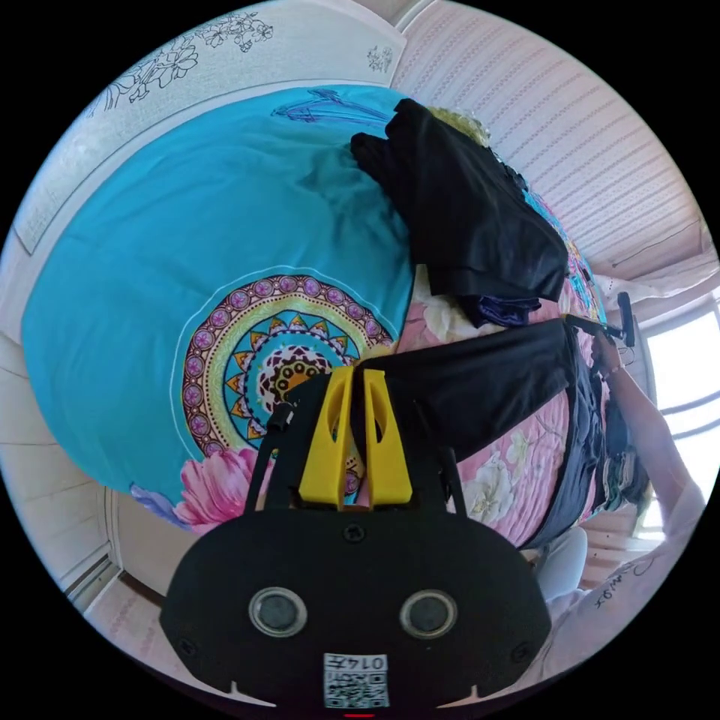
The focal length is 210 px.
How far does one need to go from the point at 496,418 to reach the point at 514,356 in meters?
0.10

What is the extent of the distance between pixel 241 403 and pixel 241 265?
14.0 centimetres

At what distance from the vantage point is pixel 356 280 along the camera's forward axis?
0.23 metres

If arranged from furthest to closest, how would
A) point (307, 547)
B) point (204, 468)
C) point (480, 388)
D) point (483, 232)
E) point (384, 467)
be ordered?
point (480, 388) → point (483, 232) → point (204, 468) → point (384, 467) → point (307, 547)

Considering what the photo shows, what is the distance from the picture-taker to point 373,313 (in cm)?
22.5

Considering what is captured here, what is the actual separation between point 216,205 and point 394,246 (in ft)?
0.80

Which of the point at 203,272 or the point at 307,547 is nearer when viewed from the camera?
the point at 307,547

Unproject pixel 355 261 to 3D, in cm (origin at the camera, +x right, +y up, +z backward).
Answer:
(-0.7, 12.5, -23.2)

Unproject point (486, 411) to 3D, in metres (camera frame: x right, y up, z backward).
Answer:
(0.151, -0.053, -0.227)

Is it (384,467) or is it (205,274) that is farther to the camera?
(205,274)

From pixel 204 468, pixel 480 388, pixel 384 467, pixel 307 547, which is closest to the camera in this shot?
pixel 307 547

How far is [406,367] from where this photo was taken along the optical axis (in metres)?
0.21

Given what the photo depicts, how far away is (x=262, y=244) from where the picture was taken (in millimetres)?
194

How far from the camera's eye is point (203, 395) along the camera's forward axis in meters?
0.16

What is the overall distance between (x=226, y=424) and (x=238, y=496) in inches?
2.67

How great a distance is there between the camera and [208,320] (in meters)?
0.17

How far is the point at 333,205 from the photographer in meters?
0.24

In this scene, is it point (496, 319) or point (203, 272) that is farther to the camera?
point (496, 319)

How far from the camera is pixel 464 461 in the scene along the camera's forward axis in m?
0.21

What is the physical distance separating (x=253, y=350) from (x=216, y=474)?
0.387ft

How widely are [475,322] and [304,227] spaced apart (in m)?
0.25

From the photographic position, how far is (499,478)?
0.757 feet

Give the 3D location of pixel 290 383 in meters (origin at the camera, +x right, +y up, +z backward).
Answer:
(-0.064, -0.015, -0.184)
